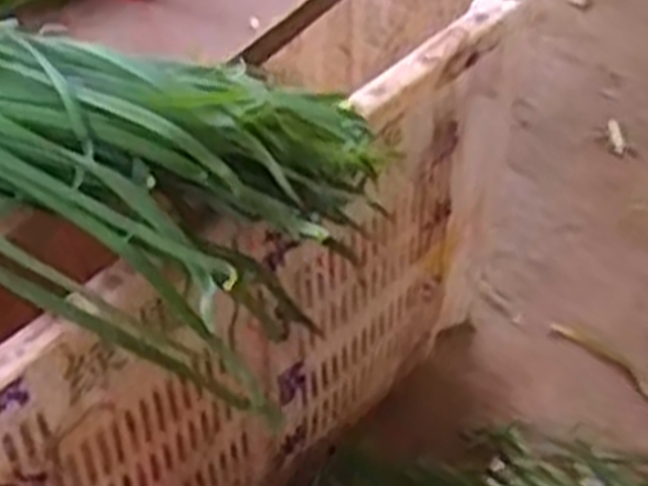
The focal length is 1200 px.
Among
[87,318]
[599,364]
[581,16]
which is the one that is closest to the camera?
[87,318]

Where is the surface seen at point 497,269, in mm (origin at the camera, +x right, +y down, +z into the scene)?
(150, 23, 1065)

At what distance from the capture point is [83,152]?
1.953 feet

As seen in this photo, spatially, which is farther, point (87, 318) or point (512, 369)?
point (512, 369)

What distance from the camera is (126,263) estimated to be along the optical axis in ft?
1.964

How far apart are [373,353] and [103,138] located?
0.348 metres

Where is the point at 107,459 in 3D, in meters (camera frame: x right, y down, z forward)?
(-0.126, 0.126, 0.689)

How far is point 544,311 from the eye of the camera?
1030 mm

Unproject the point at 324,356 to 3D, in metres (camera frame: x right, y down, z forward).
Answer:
(0.000, 0.079, 0.833)

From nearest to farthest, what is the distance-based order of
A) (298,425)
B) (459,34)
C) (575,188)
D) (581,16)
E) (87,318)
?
(87,318)
(459,34)
(298,425)
(575,188)
(581,16)

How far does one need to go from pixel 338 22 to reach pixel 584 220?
28.8 centimetres

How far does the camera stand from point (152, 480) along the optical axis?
0.739 m

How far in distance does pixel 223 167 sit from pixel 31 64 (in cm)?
11.8

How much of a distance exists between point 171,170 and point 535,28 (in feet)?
2.410

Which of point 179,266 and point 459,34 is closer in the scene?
point 179,266

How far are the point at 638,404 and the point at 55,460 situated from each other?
0.502 m

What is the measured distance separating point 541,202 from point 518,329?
0.145 metres

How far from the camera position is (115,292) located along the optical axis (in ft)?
1.992

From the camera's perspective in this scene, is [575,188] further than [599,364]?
Yes

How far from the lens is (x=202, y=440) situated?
762 mm

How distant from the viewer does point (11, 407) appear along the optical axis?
608 mm

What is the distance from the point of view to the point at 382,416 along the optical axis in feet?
3.285

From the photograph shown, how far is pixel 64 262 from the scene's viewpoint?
0.601 meters
